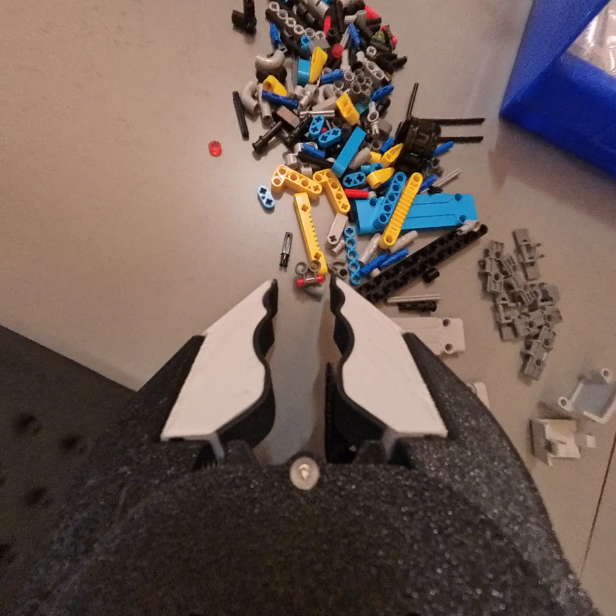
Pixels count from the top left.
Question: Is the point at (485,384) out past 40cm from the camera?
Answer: no

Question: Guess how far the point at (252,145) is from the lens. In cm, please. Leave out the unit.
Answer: 16.7

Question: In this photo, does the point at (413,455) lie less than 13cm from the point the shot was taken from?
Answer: yes

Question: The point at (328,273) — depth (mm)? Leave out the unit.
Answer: 169

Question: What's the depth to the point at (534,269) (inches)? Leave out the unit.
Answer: 7.5

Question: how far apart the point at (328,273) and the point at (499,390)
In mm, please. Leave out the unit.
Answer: 142

